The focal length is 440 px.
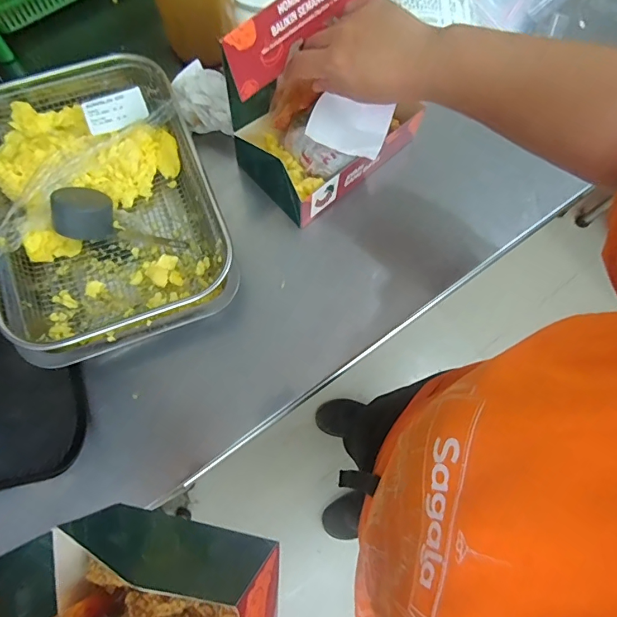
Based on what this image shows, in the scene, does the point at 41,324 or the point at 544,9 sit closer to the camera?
the point at 41,324

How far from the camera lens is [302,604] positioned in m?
1.07

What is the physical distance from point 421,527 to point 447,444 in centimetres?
5.1

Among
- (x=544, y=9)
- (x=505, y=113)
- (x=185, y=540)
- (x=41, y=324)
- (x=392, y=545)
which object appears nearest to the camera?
(x=185, y=540)

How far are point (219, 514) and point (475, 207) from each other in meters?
0.99

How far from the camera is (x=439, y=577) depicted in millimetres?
217

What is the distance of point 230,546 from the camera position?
22.8 cm

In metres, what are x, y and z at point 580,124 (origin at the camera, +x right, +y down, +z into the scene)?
(0.197, -0.133, 0.333)

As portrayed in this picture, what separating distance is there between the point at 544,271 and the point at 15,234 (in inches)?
54.52

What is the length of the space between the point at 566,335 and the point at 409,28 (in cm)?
26.8

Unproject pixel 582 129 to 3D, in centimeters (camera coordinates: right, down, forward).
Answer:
(19.9, -13.0, 33.4)

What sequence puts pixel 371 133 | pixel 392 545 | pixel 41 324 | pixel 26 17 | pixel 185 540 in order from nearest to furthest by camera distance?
pixel 185 540, pixel 392 545, pixel 41 324, pixel 371 133, pixel 26 17

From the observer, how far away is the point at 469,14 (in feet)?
1.36

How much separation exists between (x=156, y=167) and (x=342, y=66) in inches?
8.89

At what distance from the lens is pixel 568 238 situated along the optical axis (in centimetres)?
130.1

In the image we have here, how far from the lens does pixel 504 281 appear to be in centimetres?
141.7

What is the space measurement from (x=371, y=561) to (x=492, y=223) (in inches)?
14.81

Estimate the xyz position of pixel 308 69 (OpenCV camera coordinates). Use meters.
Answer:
(-0.001, -0.201, 0.379)

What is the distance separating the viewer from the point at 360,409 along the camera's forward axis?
127.0 cm

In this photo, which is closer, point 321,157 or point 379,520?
point 379,520

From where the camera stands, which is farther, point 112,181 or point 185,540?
point 112,181

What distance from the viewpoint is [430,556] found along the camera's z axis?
22.8 centimetres

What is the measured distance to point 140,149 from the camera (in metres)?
0.47
